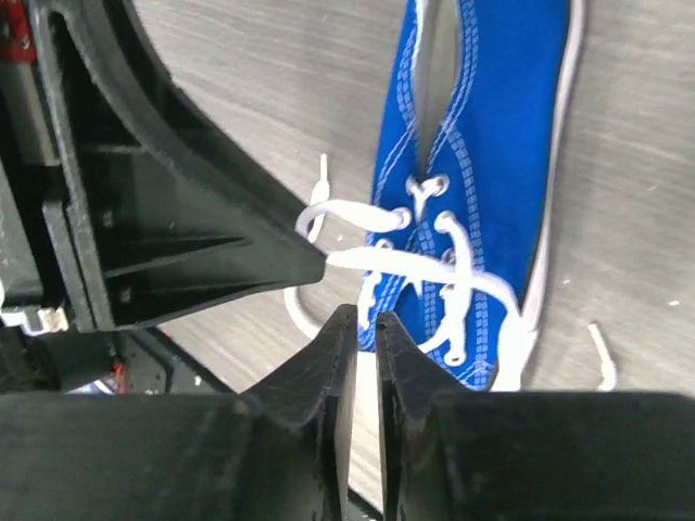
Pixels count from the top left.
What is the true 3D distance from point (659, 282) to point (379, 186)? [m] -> 0.130 meters.
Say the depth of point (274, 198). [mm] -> 191 millimeters.
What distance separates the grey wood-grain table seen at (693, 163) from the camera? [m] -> 0.181 meters.
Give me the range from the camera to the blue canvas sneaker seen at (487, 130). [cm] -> 19.4 centimeters.
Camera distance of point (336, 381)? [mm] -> 86 millimeters.
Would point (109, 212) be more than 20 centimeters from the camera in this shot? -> No.
